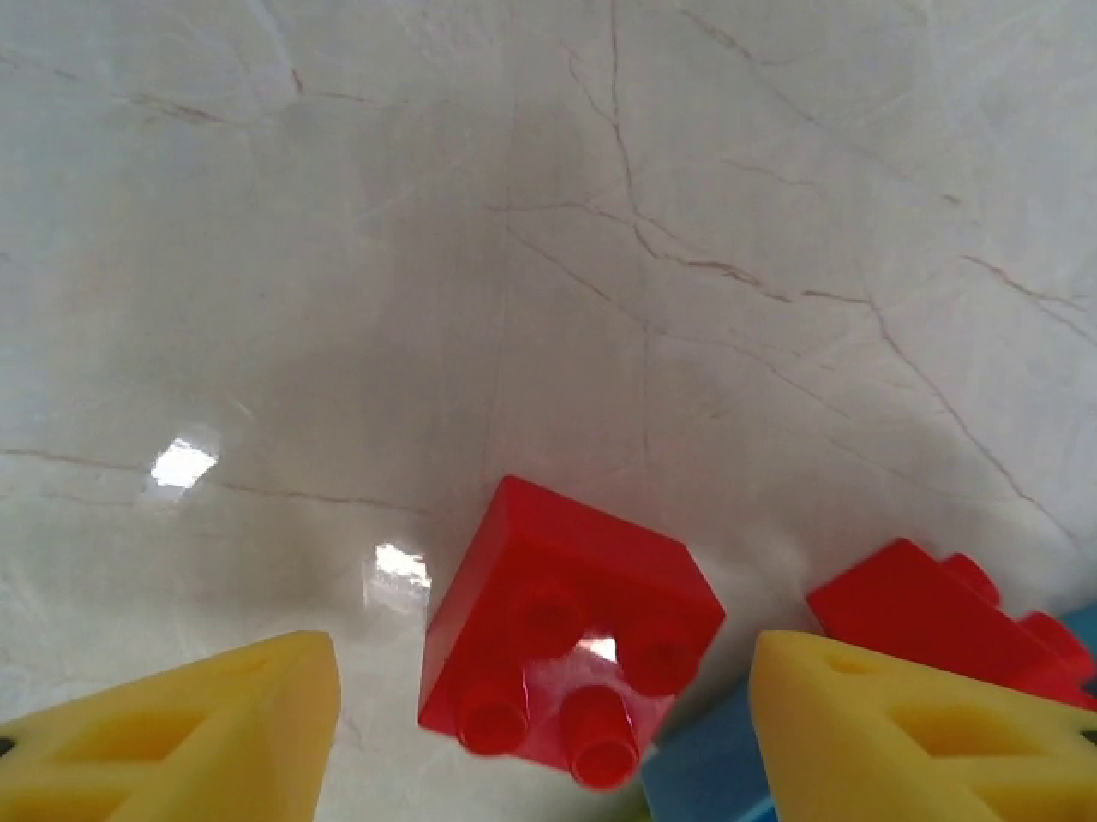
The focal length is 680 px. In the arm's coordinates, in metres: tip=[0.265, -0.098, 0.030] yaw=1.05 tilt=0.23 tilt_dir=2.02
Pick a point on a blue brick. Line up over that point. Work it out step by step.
Blue brick: pixel (707, 778)
Spot straight below the gripper: (544, 667)
Error right in the image ≈ 0.026 m
Error up in the image ≈ -0.023 m
Image right, in the arm's axes = (cos(yaw), sin(yaw)) = (cos(1.05), sin(1.05)) = (0.498, 0.867)
Image up, in the arm's axes = (-sin(yaw), cos(yaw)) = (-0.867, 0.498)
Move = error right · image right + error up · image up = 0.026 · (0.498, 0.867) + (-0.023) · (-0.867, 0.498) = (0.033, 0.011) m
Goal = tip + move = (0.265, -0.098) + (0.033, 0.011) = (0.298, -0.087) m
Length of the move = √(0.033² + 0.011²) = 0.035 m
Lined up already (within 0.02 m)? 0.035 ≥ 0.02, so no
